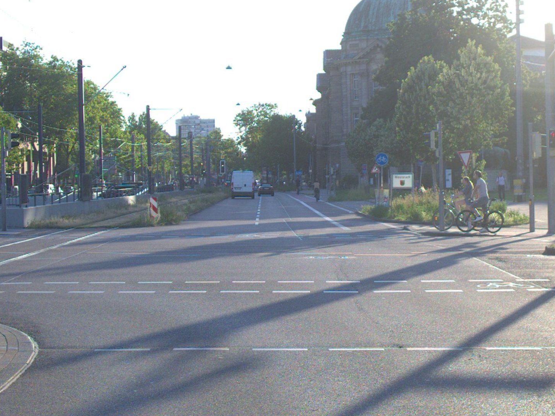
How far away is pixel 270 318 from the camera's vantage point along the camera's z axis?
14.8m

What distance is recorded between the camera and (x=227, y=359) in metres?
11.4

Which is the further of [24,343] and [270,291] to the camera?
[270,291]

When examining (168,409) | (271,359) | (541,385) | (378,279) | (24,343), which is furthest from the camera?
(378,279)

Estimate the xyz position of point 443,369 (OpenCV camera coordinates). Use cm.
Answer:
(137, 132, 1083)

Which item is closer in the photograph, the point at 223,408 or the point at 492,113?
the point at 223,408

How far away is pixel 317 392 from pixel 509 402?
4.52ft

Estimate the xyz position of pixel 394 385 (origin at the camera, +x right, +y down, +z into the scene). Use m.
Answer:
(0.90, 1.35, 10.06)

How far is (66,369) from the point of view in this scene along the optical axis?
1089 centimetres

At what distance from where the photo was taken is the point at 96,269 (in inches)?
903

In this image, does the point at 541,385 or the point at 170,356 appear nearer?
the point at 541,385

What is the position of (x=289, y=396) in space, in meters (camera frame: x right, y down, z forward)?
(0.09, 1.33, 9.35)

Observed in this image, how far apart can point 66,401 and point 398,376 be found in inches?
106

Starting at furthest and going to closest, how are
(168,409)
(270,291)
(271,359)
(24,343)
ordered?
1. (270,291)
2. (24,343)
3. (271,359)
4. (168,409)

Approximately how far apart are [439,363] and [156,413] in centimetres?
333

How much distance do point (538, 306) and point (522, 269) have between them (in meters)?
6.58

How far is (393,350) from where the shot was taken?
39.2ft

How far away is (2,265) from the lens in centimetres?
2502

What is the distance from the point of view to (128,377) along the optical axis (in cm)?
1055

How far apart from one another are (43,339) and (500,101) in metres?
44.0

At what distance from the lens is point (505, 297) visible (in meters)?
17.3

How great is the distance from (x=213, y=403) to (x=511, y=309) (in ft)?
24.0

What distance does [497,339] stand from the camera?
1284 cm
